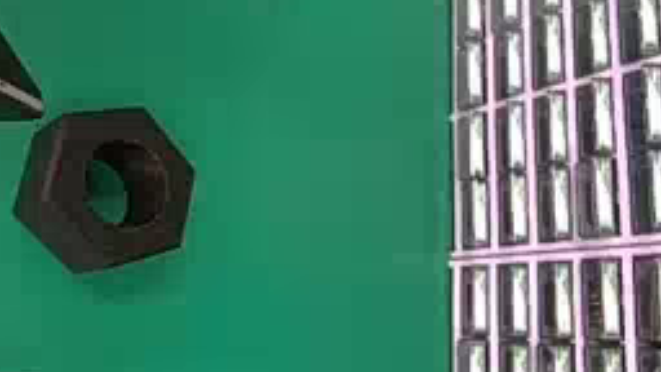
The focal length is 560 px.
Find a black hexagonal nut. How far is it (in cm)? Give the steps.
Position in the image: (117, 135)
Endpoints: (15, 197), (191, 185)
Span in the image = sqrt((191 - 15)^2 + (197 - 185)^2) = 176 px
True span: about 9.7 cm
Depth = focal length * true span / span in the image = 560 * 9.7 / 176 = 30.9 cm
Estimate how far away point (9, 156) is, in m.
0.321
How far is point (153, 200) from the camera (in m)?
0.336
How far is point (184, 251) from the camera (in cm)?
39.6
